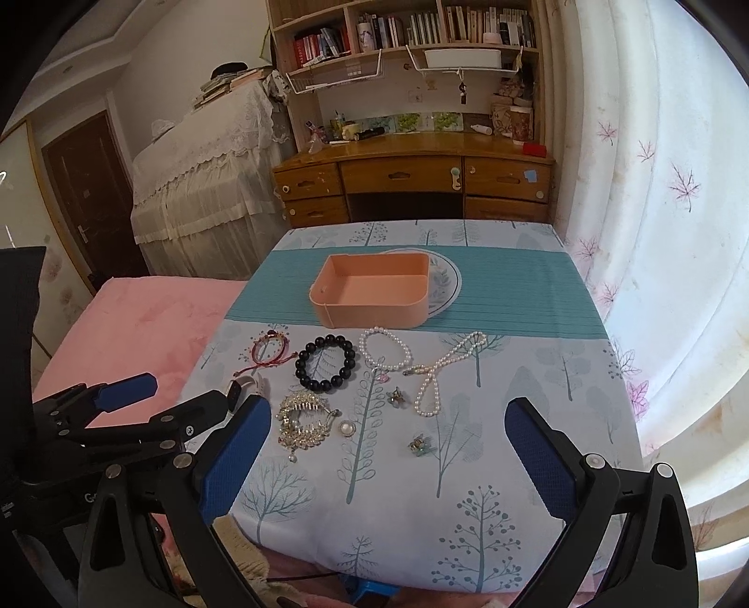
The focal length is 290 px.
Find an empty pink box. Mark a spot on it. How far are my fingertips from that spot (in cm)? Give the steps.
Where the fingertips would meet: pixel (389, 401), depth ≈ 12.9 cm
Empty pink box: pixel (372, 295), depth ≈ 47.6 cm
Forward = object depth - fingertip depth = 47.6 - 12.9 = 34.7 cm
Right of the fingertips ≈ -2.5 cm
Down from the fingertips ≈ -8.1 cm
Distance = sqrt(forward^2 + right^2 + down^2) = sqrt(34.7^2 + (-2.5)^2 + (-8.1)^2) = 35.7 cm
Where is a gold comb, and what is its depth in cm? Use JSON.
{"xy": [304, 421], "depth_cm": 33.0}
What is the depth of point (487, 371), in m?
0.343
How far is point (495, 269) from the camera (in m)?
0.484
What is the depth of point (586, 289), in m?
0.415
